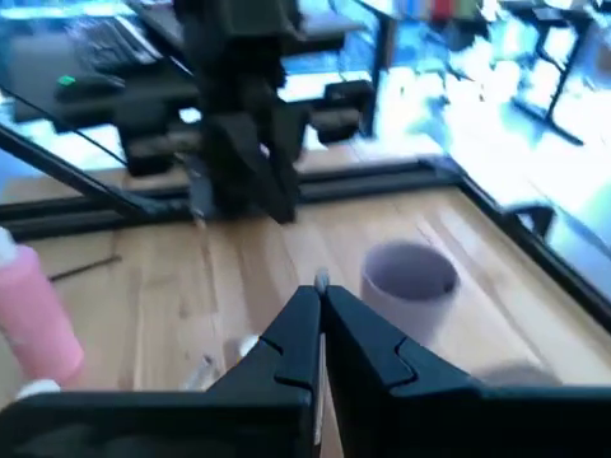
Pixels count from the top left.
how much farther the point at (65, 107) is than the point at (528, 333) = 28.6cm
how much farther the point at (546, 140) is than the point at (504, 261) = 230.9cm
how much farther the point at (113, 97) is than the point at (269, 75) = 48.9cm
measured depth of the point at (546, 188) = 237.7cm
the point at (269, 75) → the point at (65, 107) length = 62.7cm
